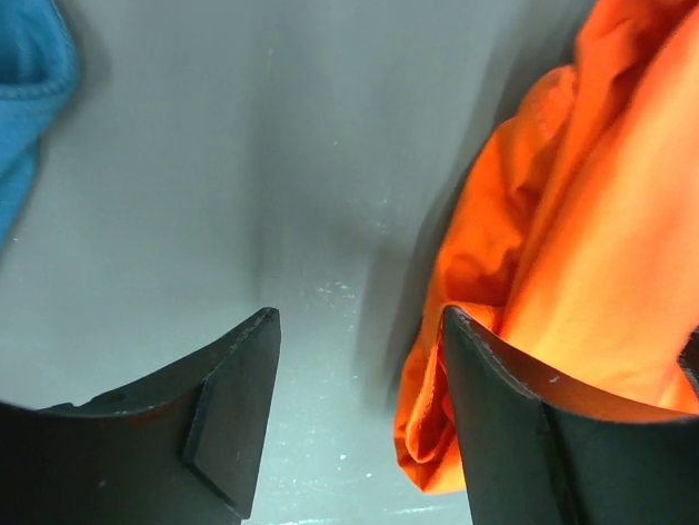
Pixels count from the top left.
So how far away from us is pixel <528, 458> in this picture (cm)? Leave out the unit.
7.2
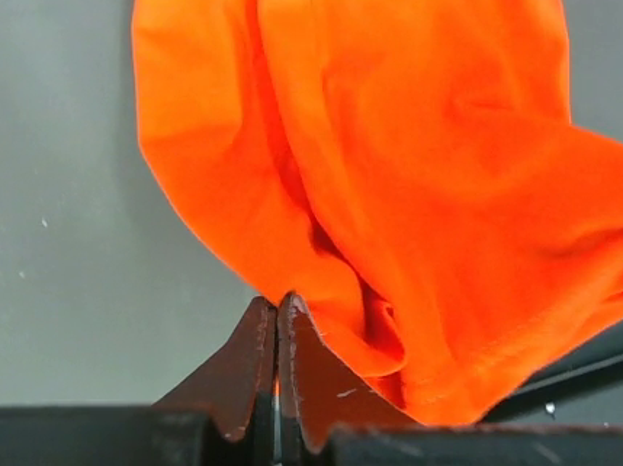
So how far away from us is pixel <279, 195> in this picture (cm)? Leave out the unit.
21.9
